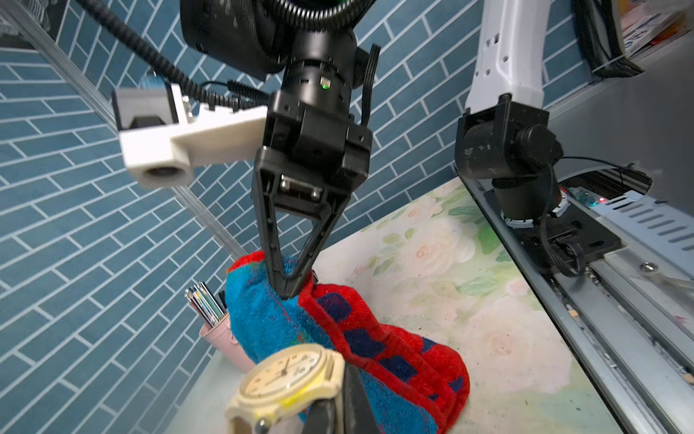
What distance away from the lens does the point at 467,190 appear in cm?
47.4

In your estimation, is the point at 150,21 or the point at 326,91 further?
the point at 150,21

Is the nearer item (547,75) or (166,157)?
(166,157)

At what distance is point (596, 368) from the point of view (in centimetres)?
18.6

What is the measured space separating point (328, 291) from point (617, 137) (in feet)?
1.52

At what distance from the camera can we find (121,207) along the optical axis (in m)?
0.64

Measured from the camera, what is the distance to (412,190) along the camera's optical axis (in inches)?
25.45

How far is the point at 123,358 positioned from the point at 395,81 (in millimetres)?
824

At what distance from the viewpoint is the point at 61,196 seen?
546 millimetres

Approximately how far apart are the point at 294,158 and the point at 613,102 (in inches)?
21.82

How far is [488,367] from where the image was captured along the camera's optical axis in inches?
9.04

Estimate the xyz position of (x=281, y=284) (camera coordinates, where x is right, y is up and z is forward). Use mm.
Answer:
(-35, -29, 144)

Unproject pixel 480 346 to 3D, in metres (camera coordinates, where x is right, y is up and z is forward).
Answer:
(0.145, -0.109, 0.249)

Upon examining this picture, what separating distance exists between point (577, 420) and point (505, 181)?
0.23m

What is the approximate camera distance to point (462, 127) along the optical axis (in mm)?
305

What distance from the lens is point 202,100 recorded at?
6.17 inches

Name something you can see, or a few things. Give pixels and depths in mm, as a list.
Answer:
- red-and-blue cloth (376, 339): 164 mm

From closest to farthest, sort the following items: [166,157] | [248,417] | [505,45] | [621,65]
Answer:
[248,417], [166,157], [505,45], [621,65]
